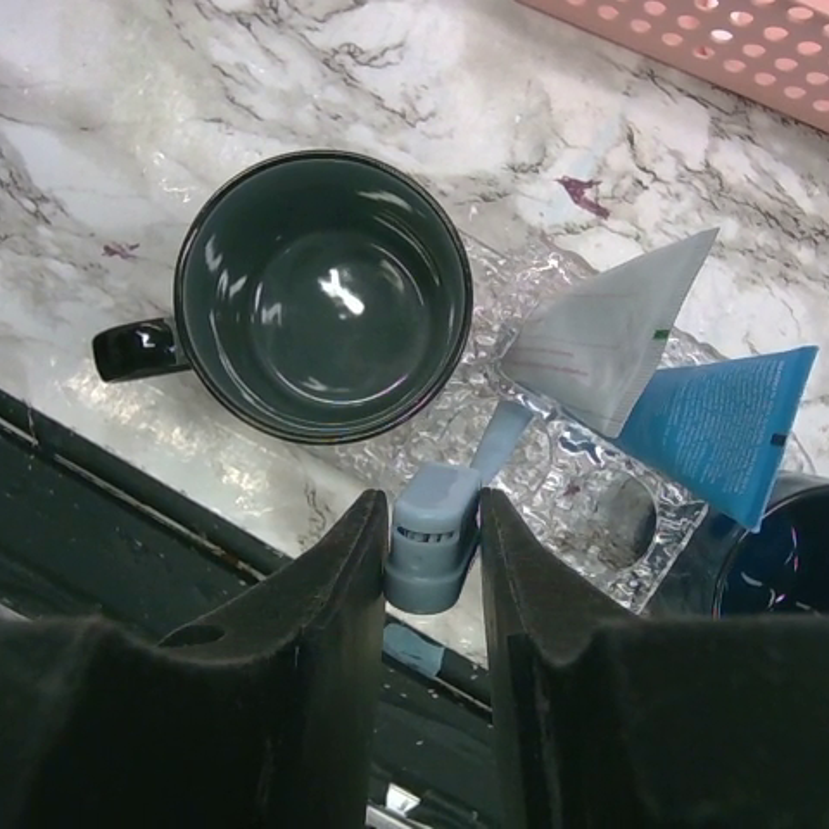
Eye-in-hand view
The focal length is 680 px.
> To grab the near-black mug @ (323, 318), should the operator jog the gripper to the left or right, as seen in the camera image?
left
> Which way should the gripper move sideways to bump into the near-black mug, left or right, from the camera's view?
left
